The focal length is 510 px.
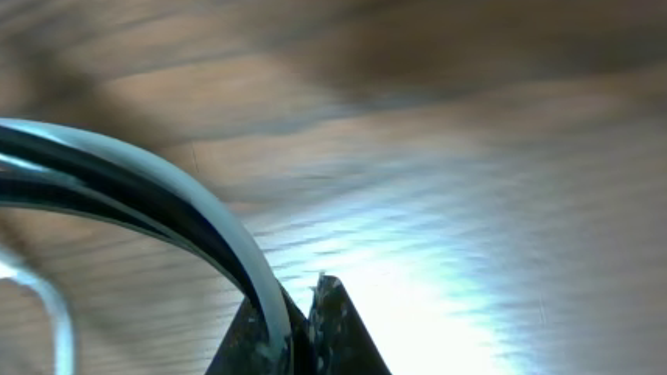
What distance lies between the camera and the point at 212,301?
6.84 inches

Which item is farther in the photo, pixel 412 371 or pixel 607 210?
pixel 412 371

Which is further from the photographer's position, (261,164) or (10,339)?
(10,339)

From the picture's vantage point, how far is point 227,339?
7.2cm

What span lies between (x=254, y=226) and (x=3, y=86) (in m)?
0.104

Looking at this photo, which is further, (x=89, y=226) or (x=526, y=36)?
(x=89, y=226)

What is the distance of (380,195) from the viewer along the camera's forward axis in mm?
154

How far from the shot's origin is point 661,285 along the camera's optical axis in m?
0.147

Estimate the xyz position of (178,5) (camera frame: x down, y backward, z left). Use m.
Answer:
(-0.056, -0.149, 0.048)

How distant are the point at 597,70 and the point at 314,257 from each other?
0.095 meters

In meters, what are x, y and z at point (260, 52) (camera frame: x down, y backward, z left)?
(-0.041, -0.149, 0.022)

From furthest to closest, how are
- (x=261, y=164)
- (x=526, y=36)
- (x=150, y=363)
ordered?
(x=150, y=363) > (x=261, y=164) > (x=526, y=36)

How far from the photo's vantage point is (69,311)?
0.187m

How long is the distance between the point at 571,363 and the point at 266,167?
0.107 m

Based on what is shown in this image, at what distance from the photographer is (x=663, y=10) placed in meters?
0.129

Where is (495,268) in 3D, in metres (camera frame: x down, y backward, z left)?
(0.023, -0.154, -0.047)

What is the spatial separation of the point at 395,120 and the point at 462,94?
2.0cm

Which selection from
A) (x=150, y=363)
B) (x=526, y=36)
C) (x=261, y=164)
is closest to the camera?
(x=526, y=36)

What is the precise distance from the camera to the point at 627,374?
0.509 feet

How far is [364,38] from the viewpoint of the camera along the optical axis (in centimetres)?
14.3

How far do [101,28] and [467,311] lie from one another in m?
0.146

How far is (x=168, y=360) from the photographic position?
0.184 meters

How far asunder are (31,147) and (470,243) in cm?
11.9
